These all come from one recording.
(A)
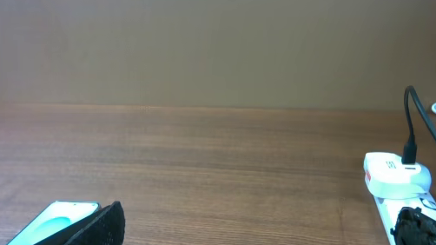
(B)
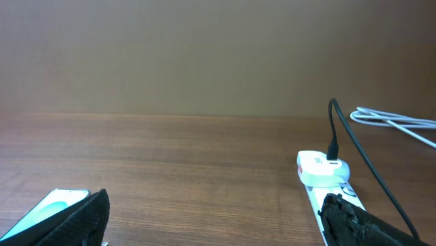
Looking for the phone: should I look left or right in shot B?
left
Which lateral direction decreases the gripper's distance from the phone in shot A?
left
